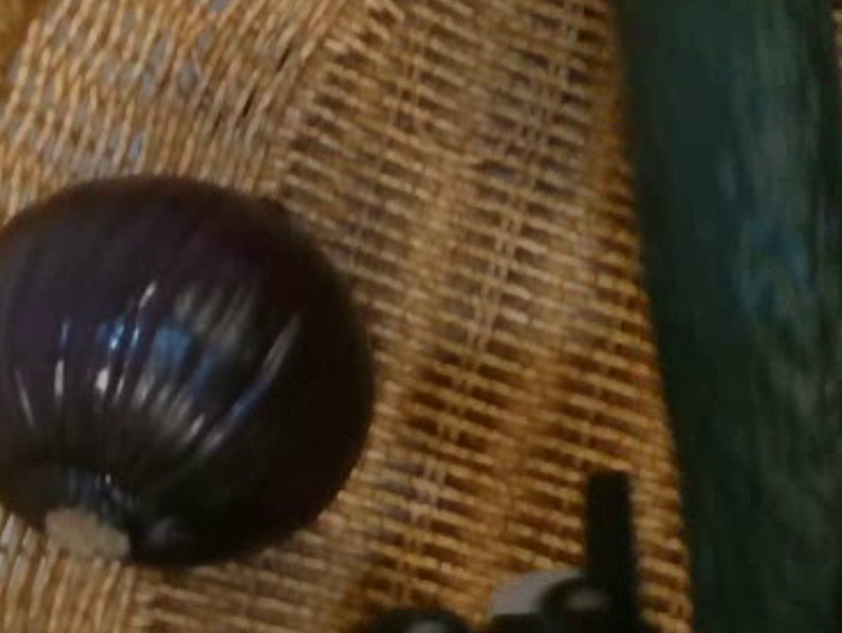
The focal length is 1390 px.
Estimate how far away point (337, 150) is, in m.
0.32
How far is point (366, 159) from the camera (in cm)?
31.7
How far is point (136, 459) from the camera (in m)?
0.25
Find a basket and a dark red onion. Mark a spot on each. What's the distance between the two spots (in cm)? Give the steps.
Basket: at (440, 100), depth ≈ 31.6 cm
Dark red onion: at (150, 362), depth ≈ 24.4 cm
Gap across the image ≈ 7.3 cm
Depth gap = 31.6 - 24.4 = 7.2 cm
Straight-line distance = √(gap across the image² + depth gap²) = √(7.3² + 7.2²) = 10.3 cm
